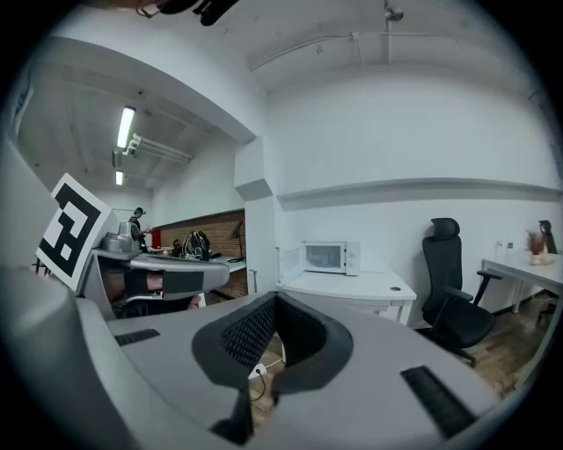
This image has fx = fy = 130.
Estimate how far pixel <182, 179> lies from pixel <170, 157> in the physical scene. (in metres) Looks like 0.560 m.
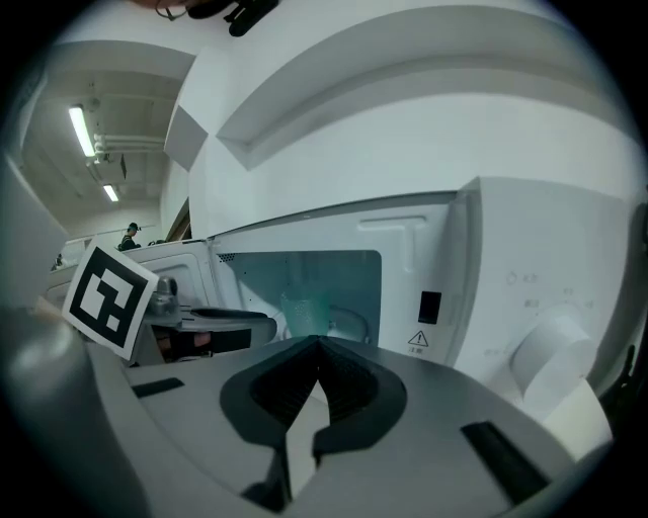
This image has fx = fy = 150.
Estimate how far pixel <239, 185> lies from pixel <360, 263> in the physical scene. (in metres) Looks like 0.587 m.
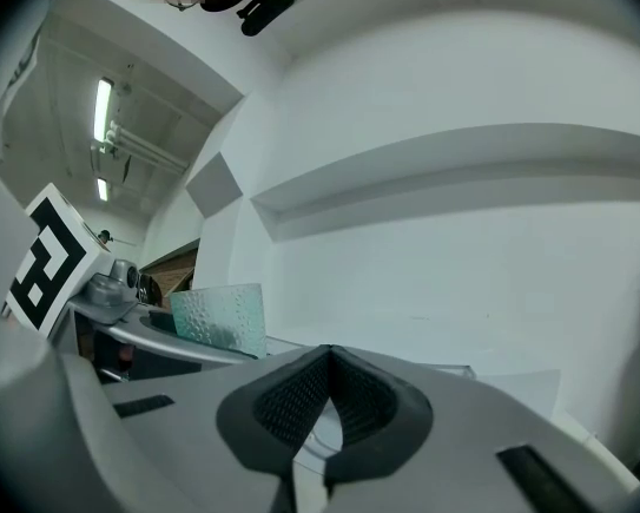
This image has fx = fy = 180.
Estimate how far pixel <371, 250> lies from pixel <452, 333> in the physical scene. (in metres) Looks like 0.314 m.
